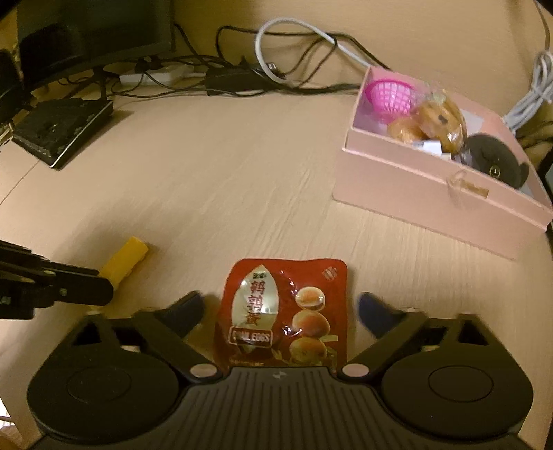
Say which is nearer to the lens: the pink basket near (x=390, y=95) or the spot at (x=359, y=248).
The spot at (x=359, y=248), by the look of it.
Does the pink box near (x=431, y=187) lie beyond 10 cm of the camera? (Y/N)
Y
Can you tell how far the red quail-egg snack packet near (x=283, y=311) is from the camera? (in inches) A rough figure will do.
Around 6 in.
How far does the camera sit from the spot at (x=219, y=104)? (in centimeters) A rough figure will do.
32 cm from the camera.
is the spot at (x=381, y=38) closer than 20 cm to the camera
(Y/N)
N
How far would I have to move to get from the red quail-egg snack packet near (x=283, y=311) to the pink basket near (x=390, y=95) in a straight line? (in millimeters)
My estimate is 269 mm.
